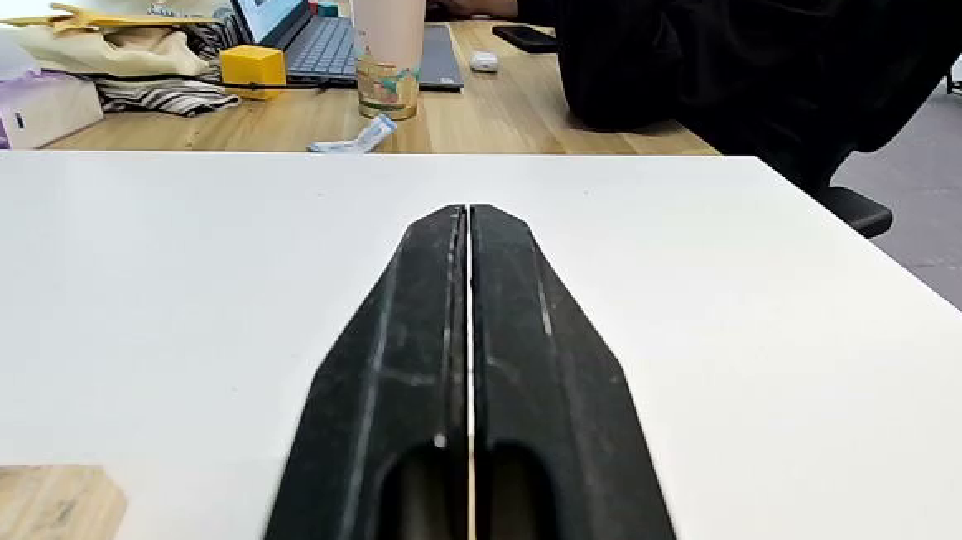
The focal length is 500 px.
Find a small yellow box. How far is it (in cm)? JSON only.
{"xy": [245, 63], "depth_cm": 57.5}
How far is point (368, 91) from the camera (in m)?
0.538
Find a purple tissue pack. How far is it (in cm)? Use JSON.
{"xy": [28, 111], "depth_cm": 42.2}
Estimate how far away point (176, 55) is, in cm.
54.4
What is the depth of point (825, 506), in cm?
20.9
